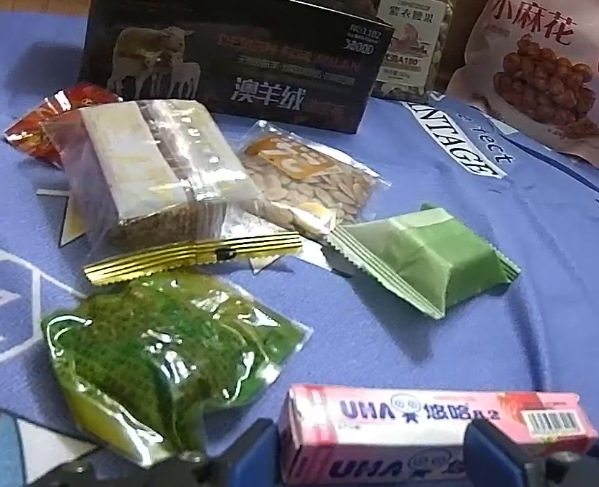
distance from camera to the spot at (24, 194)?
22.0 cm

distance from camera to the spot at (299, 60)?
34.8 cm

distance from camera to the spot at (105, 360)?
15.4 cm

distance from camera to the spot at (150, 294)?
18.6 cm

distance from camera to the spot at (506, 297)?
26.6 cm

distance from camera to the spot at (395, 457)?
14.3 cm

